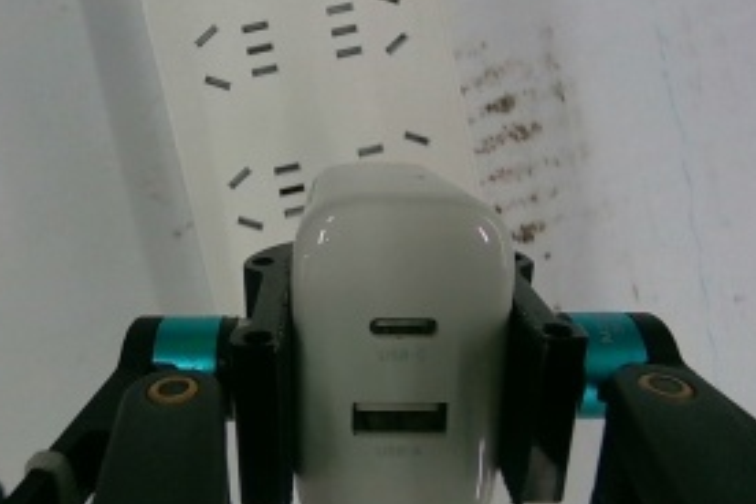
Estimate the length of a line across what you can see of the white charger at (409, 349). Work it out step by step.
Actual size ≈ 2.9 cm
Edges: (299, 349), (505, 349)
Size in pixels = 505 − 299 = 206 px
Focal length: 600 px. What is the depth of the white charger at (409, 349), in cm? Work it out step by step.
Distance from the camera = focal length × actual size / size in pixels = 600 × 2.9 / 206 = 8.4 cm
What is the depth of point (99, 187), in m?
0.202
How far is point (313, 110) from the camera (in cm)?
17.5
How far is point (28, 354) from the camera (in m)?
0.206
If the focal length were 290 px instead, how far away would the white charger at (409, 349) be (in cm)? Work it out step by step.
Distance from the camera = focal length × actual size / size in pixels = 290 × 2.9 / 206 = 4.1 cm
